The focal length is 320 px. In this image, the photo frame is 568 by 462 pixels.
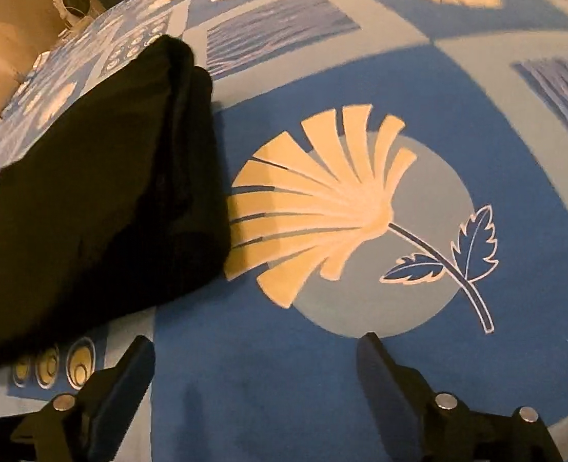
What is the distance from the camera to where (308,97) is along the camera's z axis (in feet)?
0.690

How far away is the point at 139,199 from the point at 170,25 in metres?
0.455

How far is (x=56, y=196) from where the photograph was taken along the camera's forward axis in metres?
0.167

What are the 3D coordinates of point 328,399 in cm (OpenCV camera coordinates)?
(2.0, 7.0, 11.8)

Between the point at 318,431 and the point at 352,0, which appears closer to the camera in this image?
the point at 318,431

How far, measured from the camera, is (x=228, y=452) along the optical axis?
11.6 cm

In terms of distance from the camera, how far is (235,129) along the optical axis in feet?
0.717

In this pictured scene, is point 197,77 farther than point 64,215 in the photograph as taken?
Yes

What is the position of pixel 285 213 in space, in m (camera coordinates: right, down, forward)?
(0.001, -0.010, 0.170)

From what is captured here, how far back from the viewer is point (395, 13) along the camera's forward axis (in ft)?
0.770

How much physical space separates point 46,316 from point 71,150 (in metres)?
0.114

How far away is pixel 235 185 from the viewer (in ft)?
0.630

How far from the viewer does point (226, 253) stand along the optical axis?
151mm

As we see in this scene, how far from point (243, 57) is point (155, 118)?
0.510 ft

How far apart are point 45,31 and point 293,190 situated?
246.7 centimetres

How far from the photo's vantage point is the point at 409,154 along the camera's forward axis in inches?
6.41

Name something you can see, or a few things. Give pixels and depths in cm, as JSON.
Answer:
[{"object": "pants", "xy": [102, 211], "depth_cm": 13.6}]

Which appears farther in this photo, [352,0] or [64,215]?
[352,0]
